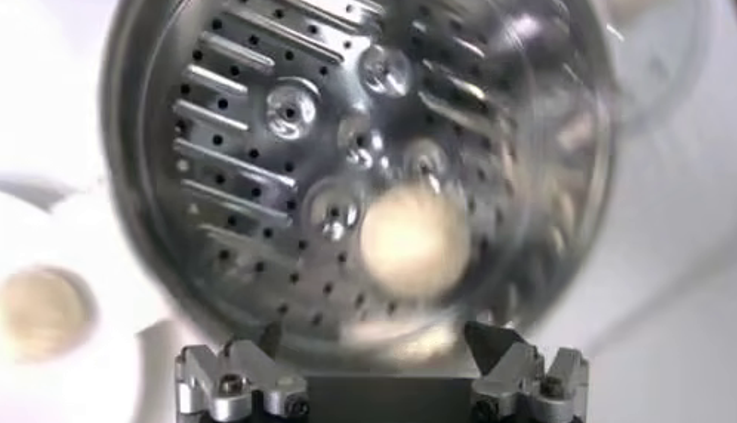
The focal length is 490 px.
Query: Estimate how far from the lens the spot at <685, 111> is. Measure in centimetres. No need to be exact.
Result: 61 cm
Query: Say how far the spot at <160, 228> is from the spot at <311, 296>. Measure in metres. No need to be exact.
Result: 0.11 m
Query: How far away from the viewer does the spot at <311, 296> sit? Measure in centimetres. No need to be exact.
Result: 34 cm
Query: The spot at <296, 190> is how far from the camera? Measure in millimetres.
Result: 331 mm
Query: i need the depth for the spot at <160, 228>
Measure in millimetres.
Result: 283 mm
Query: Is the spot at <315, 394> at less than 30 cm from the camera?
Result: yes
